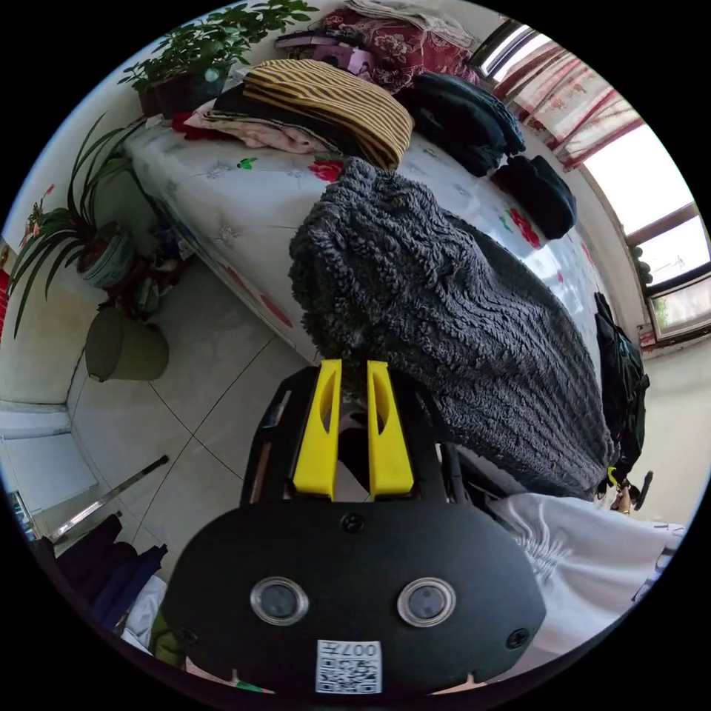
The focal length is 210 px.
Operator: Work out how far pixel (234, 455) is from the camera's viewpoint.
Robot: 0.998 metres.
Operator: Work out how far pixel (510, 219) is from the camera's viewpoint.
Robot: 0.455 metres.
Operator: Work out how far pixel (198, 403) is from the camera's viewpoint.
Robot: 0.980 metres.
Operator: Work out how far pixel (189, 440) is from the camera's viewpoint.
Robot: 0.929 metres.
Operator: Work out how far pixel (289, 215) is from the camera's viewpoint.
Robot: 0.241 metres.
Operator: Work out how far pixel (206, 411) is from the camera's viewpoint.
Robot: 0.988 metres.
